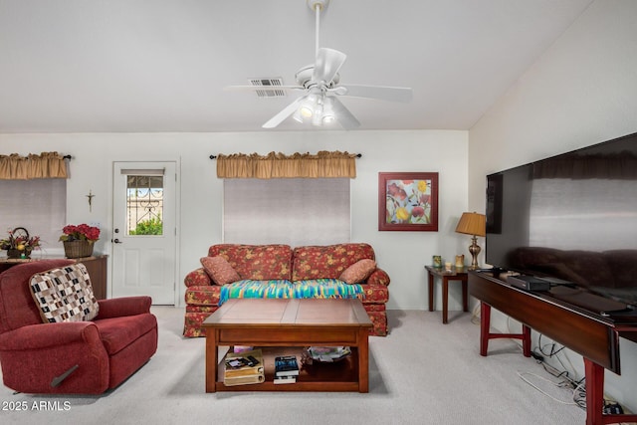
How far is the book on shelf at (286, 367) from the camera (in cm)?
236.1
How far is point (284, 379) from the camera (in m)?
2.273
